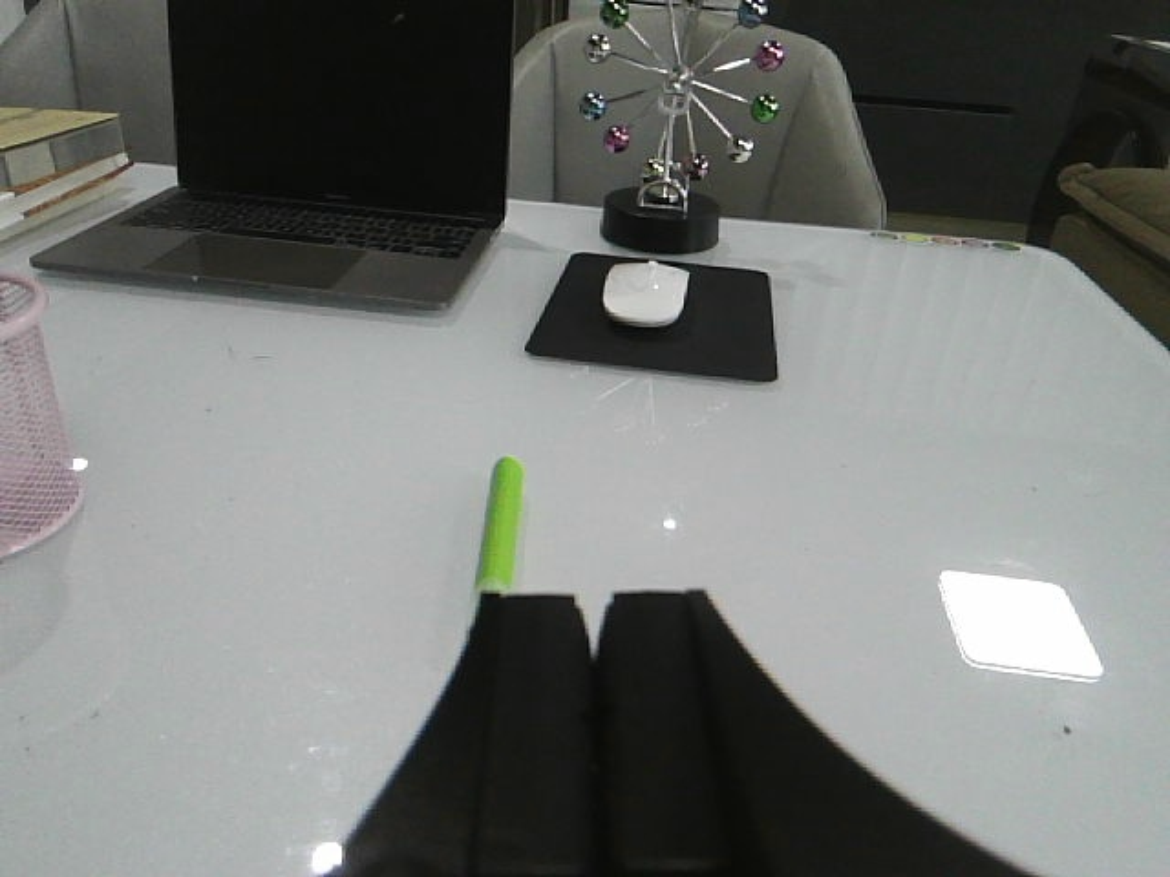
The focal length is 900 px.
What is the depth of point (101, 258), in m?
0.65
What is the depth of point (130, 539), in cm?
39.4
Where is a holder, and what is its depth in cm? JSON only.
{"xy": [31, 417], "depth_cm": 37.1}
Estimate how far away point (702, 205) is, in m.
0.80
